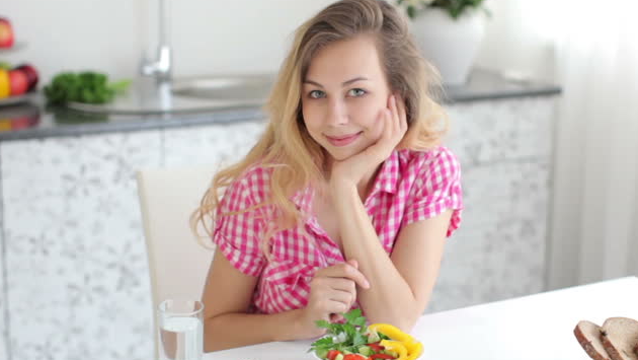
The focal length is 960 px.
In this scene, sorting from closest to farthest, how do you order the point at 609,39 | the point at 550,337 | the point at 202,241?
the point at 550,337, the point at 202,241, the point at 609,39

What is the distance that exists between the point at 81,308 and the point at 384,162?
108cm

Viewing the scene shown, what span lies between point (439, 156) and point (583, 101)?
1433 mm

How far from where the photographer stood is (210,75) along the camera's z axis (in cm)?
303

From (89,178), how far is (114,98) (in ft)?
1.26

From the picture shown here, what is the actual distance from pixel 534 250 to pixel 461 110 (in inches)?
21.9

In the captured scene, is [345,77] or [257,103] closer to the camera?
[345,77]

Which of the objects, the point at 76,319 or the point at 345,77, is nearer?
the point at 345,77

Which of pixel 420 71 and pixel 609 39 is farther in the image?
pixel 609 39

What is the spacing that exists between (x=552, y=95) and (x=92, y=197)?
1403 millimetres

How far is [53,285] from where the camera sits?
2356 millimetres

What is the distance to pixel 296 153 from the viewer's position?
63.1 inches

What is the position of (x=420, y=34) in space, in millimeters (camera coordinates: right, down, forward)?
(309, -439, 2914)

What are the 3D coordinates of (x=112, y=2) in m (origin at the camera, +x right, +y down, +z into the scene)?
(-0.61, -0.53, 2.88)

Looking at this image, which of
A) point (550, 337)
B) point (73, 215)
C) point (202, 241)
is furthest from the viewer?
point (73, 215)

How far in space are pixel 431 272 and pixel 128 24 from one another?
164cm

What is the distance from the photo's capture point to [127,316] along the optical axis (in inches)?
97.2

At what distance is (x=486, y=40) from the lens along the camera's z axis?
10.8 ft

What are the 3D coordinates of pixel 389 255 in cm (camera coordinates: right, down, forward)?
(12, 13, 164)

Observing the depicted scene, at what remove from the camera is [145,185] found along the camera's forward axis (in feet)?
5.71

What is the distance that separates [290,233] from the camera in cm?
160

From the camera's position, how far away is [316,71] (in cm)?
154

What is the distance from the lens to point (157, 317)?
48.8 inches
